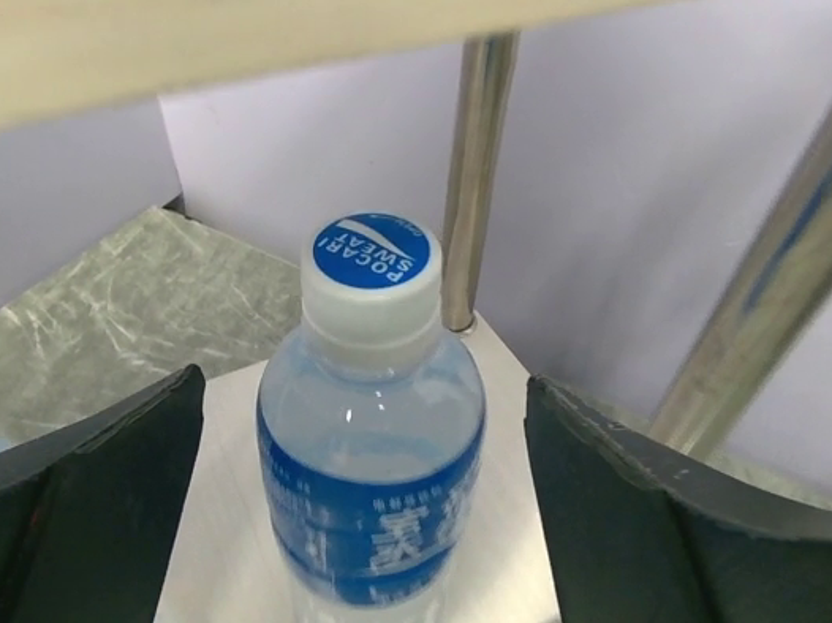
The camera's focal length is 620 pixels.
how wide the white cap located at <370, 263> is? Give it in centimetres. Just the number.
3
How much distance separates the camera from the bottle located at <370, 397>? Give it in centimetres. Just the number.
14
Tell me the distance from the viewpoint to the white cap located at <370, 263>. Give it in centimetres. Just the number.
13
